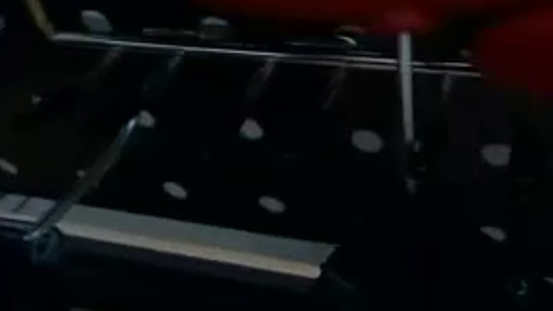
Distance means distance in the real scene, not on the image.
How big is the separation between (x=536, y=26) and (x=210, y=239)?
0.140 metres

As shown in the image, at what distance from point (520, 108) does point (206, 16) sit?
0.232 ft

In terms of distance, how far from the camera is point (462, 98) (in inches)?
5.23

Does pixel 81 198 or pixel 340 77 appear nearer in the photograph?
pixel 340 77

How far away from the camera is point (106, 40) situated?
15.4 centimetres

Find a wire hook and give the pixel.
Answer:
(106,40)

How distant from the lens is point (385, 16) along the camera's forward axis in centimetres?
9.8

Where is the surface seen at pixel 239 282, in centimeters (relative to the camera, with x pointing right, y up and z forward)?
(-1.1, -4.1, 21.1)

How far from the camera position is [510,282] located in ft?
0.228

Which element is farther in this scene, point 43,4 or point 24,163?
point 24,163

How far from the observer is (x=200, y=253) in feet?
0.699

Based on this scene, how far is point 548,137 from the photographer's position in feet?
0.443

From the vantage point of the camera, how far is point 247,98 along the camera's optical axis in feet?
0.511

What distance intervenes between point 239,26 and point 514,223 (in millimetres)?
88

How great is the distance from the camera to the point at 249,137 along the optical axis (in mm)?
167

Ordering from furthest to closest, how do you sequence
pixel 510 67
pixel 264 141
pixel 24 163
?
1. pixel 24 163
2. pixel 264 141
3. pixel 510 67

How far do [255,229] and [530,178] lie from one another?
0.287 feet

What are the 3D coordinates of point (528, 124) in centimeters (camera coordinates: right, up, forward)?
(5.5, 0.7, 13.4)
